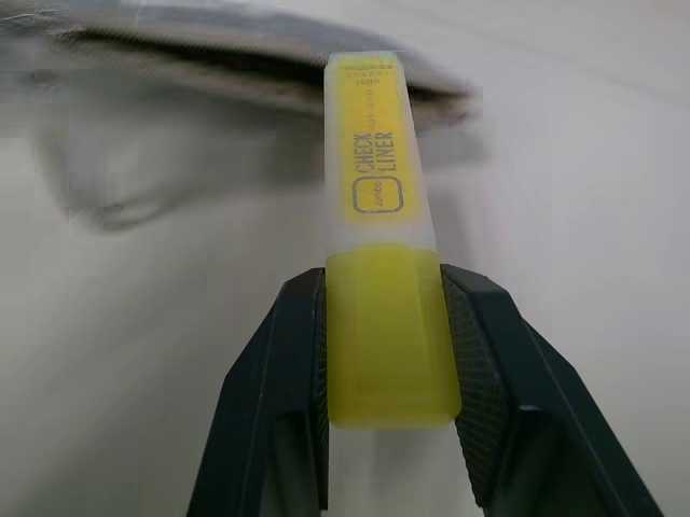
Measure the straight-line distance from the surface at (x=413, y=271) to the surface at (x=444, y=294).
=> 0.8 centimetres
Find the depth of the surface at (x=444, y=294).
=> 8.7 centimetres
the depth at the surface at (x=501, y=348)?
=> 6.4 centimetres
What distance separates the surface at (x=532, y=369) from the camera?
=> 6.2 centimetres
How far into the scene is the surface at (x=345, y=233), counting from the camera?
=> 9.6 centimetres
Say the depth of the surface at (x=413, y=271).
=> 8.8 centimetres
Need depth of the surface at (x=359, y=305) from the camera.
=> 8.4 centimetres
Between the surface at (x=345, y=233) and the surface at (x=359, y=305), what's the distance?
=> 1.9 centimetres
